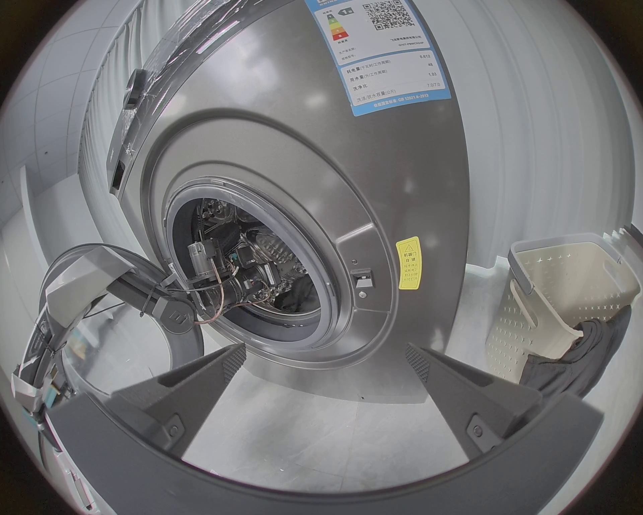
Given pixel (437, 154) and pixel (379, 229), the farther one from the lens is pixel (379, 229).
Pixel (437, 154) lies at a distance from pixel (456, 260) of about 8.9 centimeters.
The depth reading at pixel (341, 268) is 17.6 centimeters.
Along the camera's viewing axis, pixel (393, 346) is 21.5 centimeters out.
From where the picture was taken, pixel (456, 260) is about 12.7 centimeters away.
